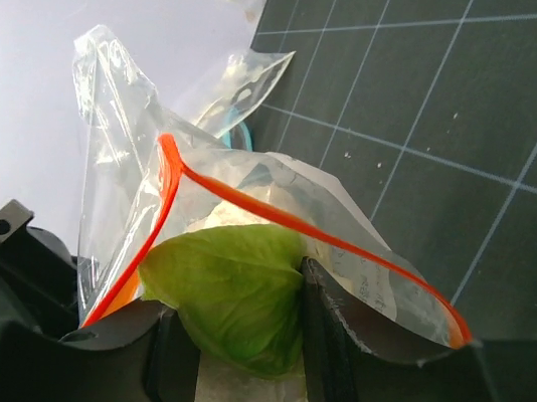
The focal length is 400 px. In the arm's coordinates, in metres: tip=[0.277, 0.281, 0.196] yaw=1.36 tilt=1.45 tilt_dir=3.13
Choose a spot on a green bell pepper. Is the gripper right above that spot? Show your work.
Green bell pepper: pixel (222, 266)
Where the gripper would land: (510, 323)
Error right in the picture ~ 0.024 m (measured in the arm's xy plane; from this camera angle, the point appears left of the landing spot)
Error up in the picture ~ -0.012 m (measured in the arm's xy plane; from this camera angle, the point appears above the landing spot)
Picture right, in the arm's axes = (cos(yaw), sin(yaw)) = (cos(1.36), sin(1.36)) = (0.209, 0.978)
Picture up, in the arm's axes = (-sin(yaw), cos(yaw)) = (-0.978, 0.209)
Move = error right * picture right + error up * picture up = 0.024 * (0.209, 0.978) + (-0.012) * (-0.978, 0.209) = (0.017, 0.021) m
Target = tip + move = (0.277, 0.281) + (0.017, 0.021) = (0.294, 0.302) m
Length of the move = sqrt(0.017**2 + 0.021**2) = 0.027 m
Lined up (within 0.02 m)? 0.027 >= 0.02, so no
